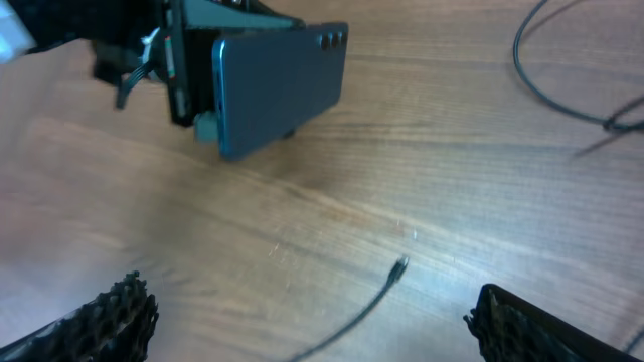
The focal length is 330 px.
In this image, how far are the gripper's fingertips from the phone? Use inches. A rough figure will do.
6in
